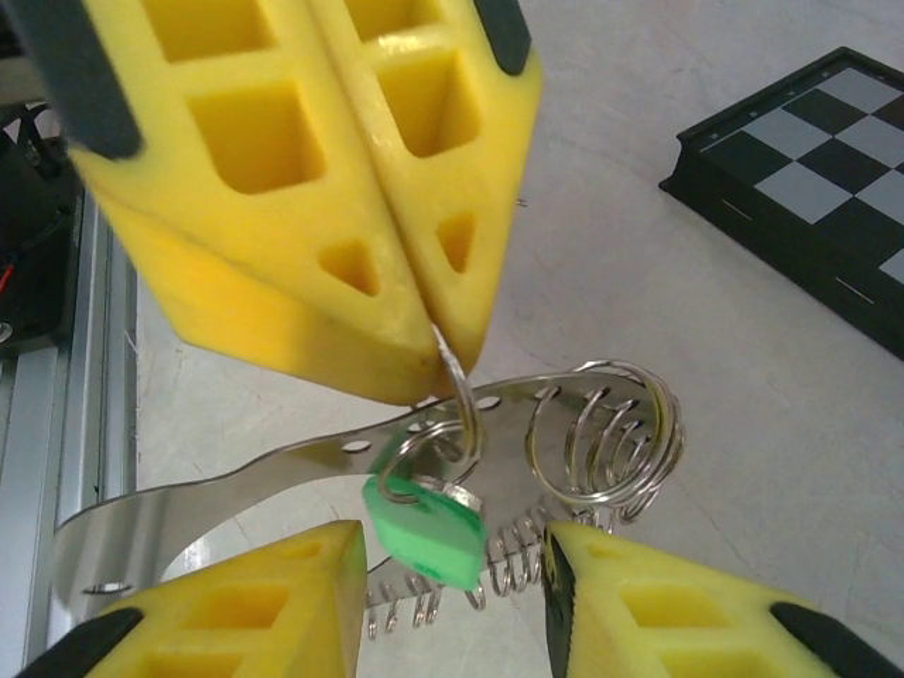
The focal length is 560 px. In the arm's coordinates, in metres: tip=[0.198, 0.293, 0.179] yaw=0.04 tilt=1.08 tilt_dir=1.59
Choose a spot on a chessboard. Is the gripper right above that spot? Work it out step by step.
Chessboard: at (795, 170)
Spot straight below the gripper: (446, 661)
Offset right in the picture ≈ 0.214 m
Offset up in the picture ≈ 0.253 m
Picture right, in the arm's axes = (cos(yaw), sin(yaw)) = (cos(0.04), sin(0.04)) = (0.999, 0.040)
Picture up, in the arm's axes = (-sin(yaw), cos(yaw)) = (-0.040, 0.999)
Move = offset right · picture right + offset up · picture up = 0.214 · (0.999, 0.040) + 0.253 · (-0.040, 0.999) = (0.204, 0.261) m
Target = tip + move = (0.198, 0.293) + (0.204, 0.261) = (0.402, 0.554) m
Distance to move = √(0.204² + 0.261²) = 0.331 m
Lined up (within 0.02 m)? 0.331 ≥ 0.02, so no
